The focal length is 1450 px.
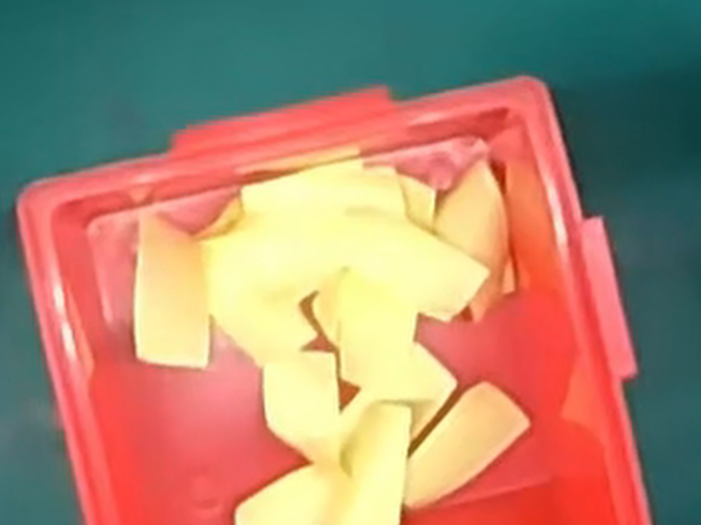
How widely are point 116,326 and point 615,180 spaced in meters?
0.143

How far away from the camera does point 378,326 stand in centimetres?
38.2

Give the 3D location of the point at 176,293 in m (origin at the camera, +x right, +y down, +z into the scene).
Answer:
(-0.045, 0.008, 0.383)

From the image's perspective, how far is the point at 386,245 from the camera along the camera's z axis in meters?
0.379

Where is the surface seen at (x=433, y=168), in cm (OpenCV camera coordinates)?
(2.2, -2.5, 39.3)

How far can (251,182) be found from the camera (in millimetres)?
376

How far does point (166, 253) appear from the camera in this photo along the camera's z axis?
0.384 meters

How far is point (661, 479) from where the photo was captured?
40.8cm

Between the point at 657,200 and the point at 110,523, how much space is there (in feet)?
0.581

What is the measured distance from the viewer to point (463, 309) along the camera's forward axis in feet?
1.244

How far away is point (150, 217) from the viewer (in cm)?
38.4

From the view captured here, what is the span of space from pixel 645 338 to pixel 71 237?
6.33 inches

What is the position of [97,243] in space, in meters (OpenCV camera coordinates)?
(-0.065, -0.005, 0.381)

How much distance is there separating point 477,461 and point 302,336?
59 mm

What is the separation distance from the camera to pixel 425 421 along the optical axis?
38.1cm

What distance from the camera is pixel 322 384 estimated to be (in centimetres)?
38.3
